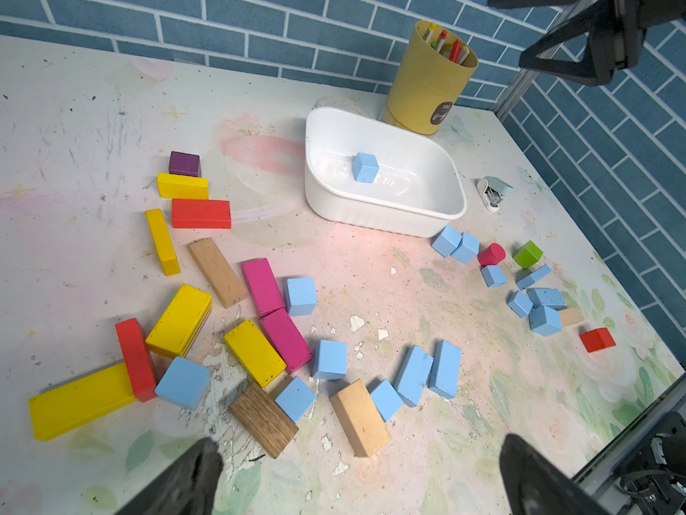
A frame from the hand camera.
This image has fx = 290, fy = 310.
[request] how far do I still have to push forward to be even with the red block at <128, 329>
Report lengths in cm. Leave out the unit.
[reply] 13.1
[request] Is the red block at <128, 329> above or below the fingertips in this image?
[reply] above
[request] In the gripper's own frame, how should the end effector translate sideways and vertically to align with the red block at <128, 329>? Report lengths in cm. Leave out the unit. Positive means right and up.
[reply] (-18.9, -5.6)
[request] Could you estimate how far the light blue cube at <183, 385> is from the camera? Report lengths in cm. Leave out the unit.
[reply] 23.4
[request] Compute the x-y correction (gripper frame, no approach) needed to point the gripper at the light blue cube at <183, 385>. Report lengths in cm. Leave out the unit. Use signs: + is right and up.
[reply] (-14.1, -9.1)
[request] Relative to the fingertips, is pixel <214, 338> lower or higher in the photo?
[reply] higher
